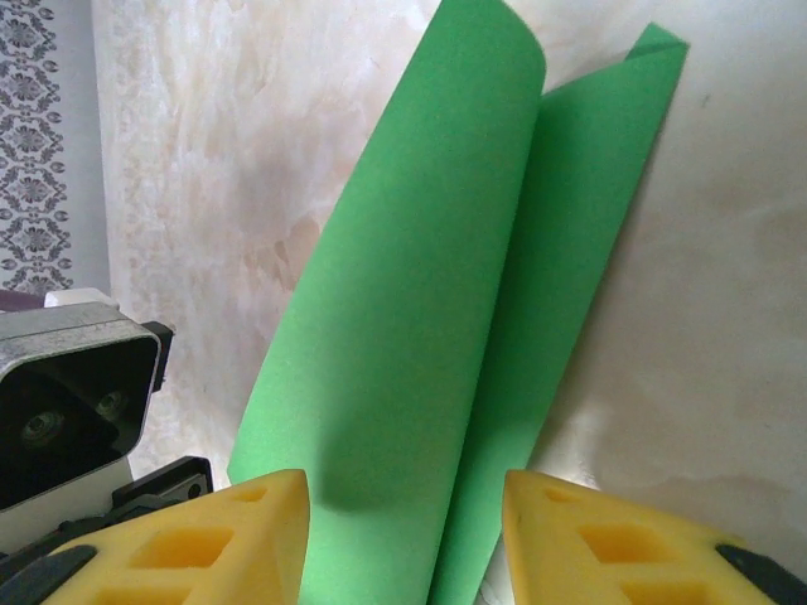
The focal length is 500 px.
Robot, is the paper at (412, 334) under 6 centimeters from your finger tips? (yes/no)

yes

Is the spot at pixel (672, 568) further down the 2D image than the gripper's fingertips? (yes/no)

yes

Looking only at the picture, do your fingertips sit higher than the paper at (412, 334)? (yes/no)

no

